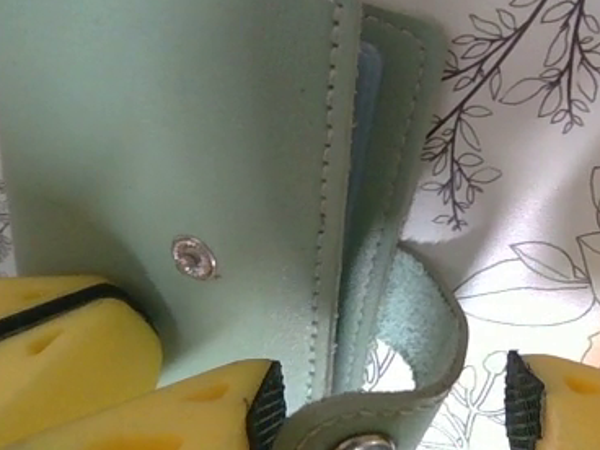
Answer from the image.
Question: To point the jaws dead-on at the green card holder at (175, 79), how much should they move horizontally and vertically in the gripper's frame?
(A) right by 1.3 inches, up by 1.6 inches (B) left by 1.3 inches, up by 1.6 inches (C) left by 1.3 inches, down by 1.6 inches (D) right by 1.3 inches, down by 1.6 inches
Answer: (B) left by 1.3 inches, up by 1.6 inches

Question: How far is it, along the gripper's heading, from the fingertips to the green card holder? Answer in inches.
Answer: 0.8 inches

